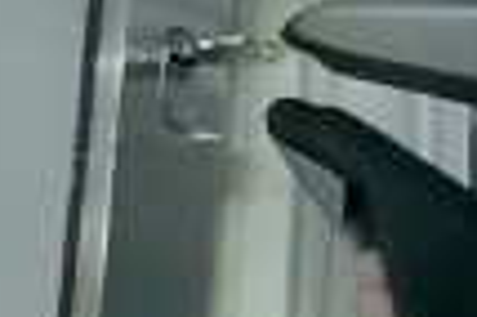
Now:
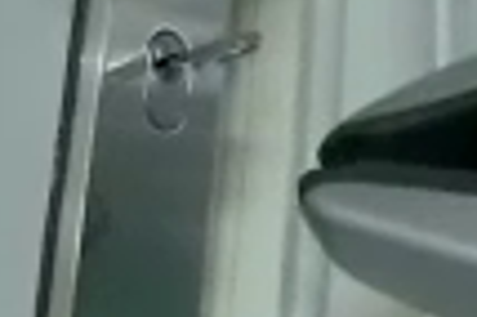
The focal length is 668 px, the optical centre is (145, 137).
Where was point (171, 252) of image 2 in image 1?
[184, 257]
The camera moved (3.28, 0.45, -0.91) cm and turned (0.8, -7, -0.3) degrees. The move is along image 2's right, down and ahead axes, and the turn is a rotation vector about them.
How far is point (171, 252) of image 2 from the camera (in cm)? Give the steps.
Same point in image 1: (184, 257)
Lens distortion: small
With the camera's turn undone = (184, 257) rotated by (-0.8, 7, 0.3) degrees = (266, 269)
Shift in x = 266 − 171 = 95 px
Pixels from centre = 266 − 145 = 121 px
Depth = (focal length × move right − pixels from centre × move ahead) ÷ shift = (668 × 3.28 − 121 × (-0.91)) ÷ 95 = (2191.04 − (-110.11)) ÷ 95 = 2301.15 ÷ 95 = 24.2 cm
